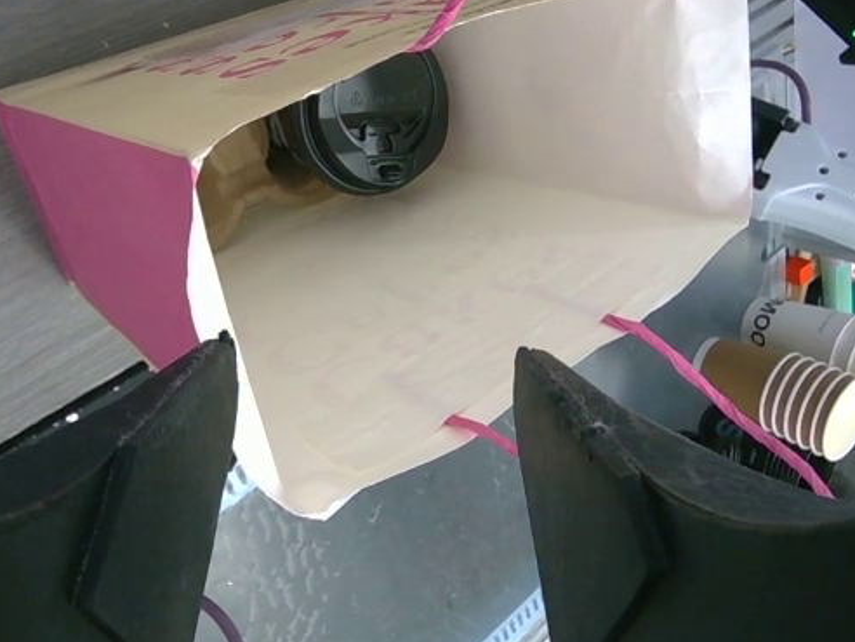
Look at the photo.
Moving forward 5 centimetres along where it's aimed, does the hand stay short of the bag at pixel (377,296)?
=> yep
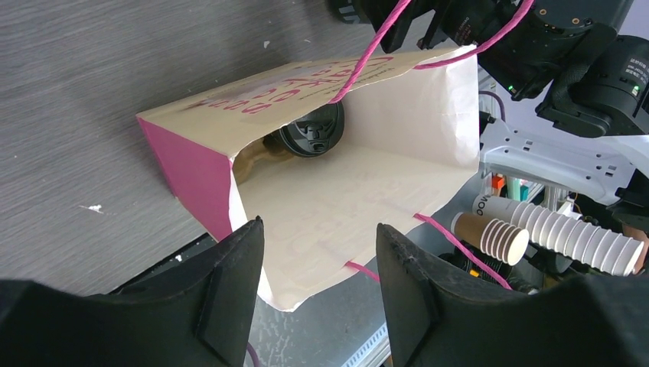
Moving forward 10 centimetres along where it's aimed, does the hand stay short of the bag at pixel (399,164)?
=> yep
